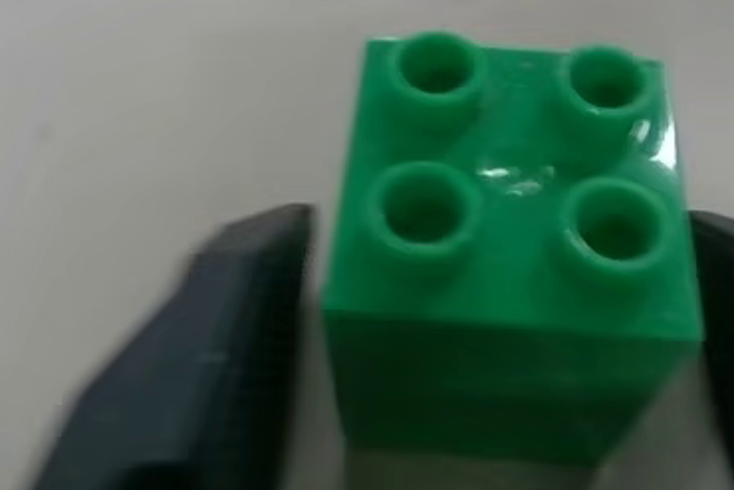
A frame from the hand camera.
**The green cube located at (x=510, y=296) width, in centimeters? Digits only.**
3.4

